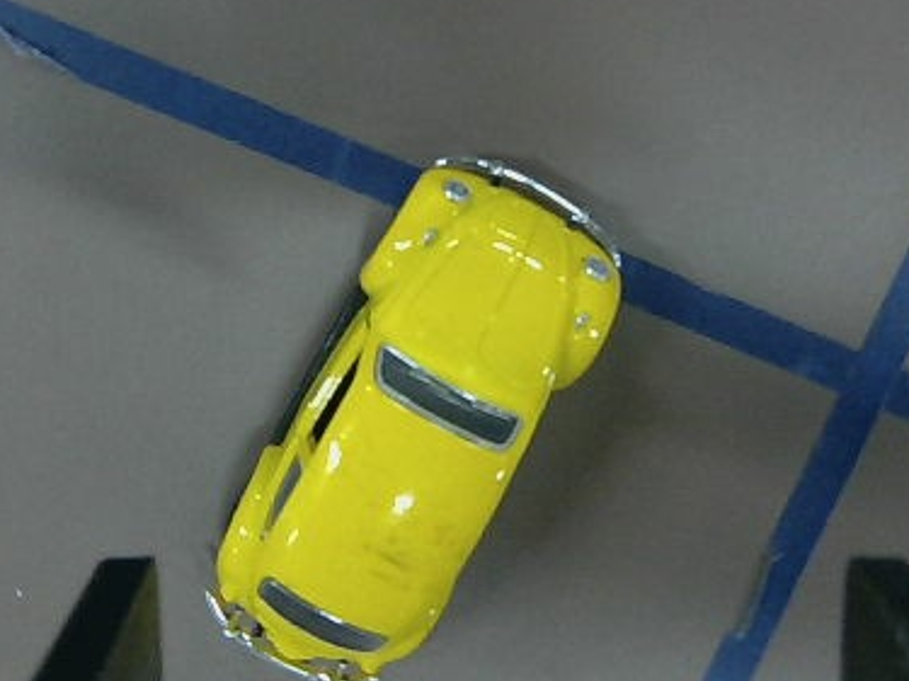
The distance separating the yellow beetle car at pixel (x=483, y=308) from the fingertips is 0.06 meters.
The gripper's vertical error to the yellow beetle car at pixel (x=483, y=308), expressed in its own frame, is 0.03 meters up.
